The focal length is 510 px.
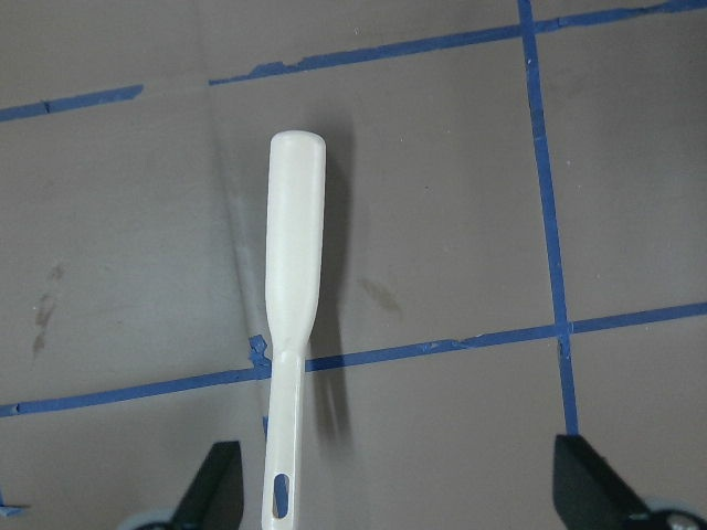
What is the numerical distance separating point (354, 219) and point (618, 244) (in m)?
0.21

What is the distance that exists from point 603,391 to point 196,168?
0.37 meters

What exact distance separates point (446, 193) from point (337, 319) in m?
0.13

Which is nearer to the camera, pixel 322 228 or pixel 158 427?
pixel 322 228

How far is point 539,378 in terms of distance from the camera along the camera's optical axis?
417 mm

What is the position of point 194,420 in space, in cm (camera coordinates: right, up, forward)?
(-13.3, -12.8, 42.3)

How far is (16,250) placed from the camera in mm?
414

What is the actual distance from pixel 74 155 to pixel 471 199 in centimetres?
31.6

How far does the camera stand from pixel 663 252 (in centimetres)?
40.7

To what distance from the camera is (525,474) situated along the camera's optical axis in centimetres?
42.4

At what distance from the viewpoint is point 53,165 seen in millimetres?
408

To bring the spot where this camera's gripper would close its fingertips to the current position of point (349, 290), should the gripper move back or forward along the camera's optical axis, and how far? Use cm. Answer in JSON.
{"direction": "forward", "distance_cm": 25.3}

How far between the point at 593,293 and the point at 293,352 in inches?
9.55

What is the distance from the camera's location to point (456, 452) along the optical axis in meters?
0.42

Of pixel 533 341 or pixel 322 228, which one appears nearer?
pixel 322 228

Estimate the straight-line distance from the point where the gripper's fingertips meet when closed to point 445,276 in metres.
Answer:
0.26

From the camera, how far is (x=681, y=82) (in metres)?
0.40

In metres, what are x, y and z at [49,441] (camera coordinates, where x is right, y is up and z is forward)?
(-0.256, -0.147, 0.427)

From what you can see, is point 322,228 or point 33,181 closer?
point 322,228

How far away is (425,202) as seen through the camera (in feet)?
1.33

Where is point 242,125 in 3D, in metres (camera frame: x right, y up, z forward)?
(-0.089, 0.110, 0.403)

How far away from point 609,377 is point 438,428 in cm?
14.5

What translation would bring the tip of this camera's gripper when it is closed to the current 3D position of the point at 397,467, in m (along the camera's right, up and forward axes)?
(0.022, -0.110, 0.265)

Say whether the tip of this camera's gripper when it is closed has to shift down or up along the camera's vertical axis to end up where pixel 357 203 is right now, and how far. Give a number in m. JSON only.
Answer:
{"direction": "up", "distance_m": 0.106}

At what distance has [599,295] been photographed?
41.0 cm
